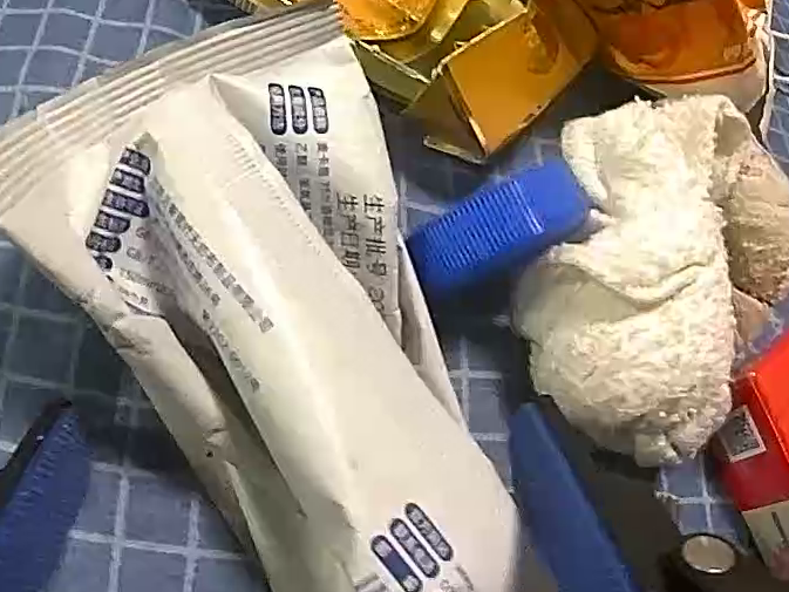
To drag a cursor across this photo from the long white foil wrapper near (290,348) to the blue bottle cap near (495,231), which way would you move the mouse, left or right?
right

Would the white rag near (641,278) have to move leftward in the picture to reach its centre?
yes

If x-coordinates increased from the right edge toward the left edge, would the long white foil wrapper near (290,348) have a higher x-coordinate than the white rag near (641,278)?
yes

